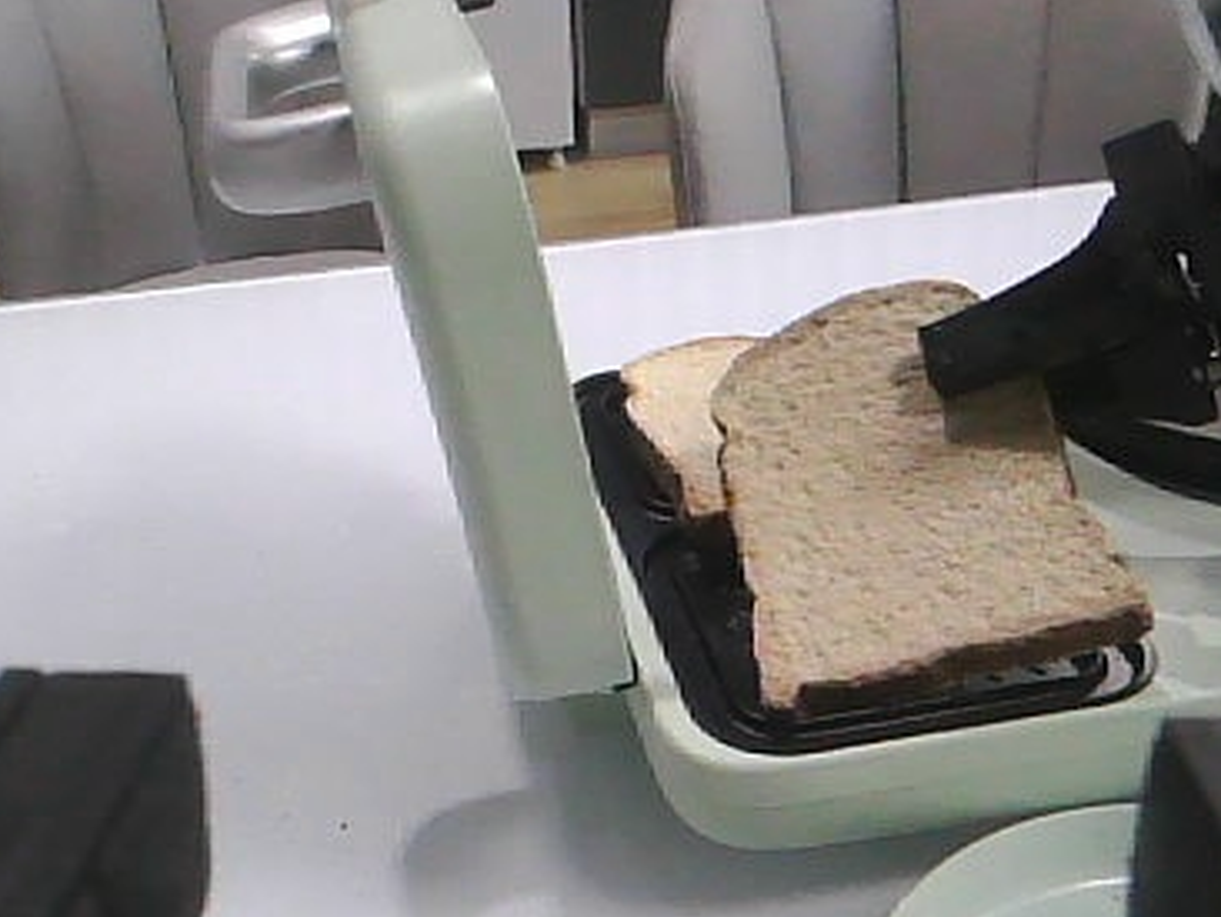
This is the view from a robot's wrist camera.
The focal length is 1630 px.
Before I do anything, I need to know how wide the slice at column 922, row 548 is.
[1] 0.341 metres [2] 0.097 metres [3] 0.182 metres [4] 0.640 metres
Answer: 2
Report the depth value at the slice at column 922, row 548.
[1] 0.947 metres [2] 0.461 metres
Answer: 2
